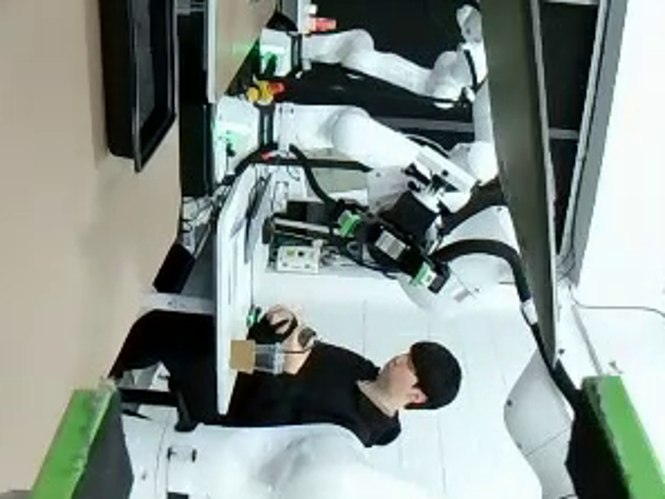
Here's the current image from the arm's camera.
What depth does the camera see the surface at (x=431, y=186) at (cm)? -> about 99.4 cm
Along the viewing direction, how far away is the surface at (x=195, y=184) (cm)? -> about 189.2 cm
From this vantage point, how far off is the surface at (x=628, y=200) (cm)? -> about 472.5 cm
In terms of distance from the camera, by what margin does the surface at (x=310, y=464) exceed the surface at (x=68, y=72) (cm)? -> about 35.9 cm
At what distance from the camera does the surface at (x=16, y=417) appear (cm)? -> about 50.0 cm
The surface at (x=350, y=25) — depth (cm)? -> about 469.8 cm
